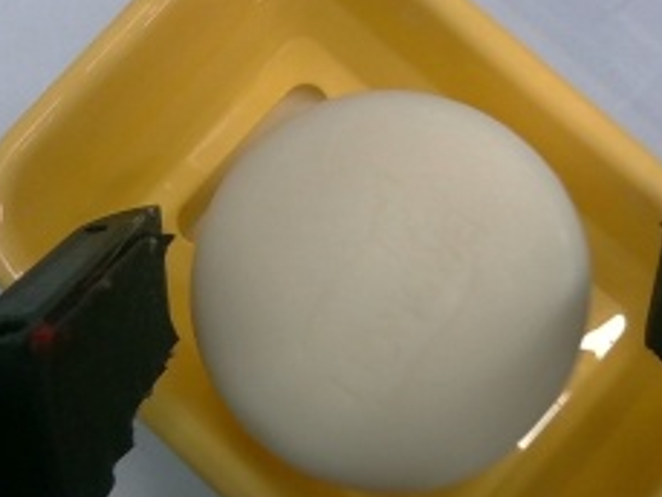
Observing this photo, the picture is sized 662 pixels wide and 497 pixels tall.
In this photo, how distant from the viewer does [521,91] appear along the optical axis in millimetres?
109

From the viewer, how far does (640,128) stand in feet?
0.461

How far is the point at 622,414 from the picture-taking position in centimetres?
11.8

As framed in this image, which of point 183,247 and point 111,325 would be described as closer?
point 111,325

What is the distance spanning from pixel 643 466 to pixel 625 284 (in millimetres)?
35

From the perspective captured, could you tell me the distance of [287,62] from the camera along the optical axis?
0.437 feet

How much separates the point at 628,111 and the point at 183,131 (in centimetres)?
10.0

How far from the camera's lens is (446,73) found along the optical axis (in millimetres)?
119

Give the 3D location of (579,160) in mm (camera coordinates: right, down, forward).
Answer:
(45, -16, 111)

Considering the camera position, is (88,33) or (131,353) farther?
(88,33)

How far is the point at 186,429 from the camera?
4.20 inches

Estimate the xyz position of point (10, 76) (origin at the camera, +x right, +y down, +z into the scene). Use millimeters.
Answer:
(-76, -41, 150)

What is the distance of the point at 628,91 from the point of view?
0.141 metres

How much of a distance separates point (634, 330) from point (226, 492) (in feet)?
0.278

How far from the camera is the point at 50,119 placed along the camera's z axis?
108mm

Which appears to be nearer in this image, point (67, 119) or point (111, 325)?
point (111, 325)

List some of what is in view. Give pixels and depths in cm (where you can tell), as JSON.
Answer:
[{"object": "small yellow tray", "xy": [117, 125], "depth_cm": 11.9}, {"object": "white egg-shaped ball", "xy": [391, 293]}]
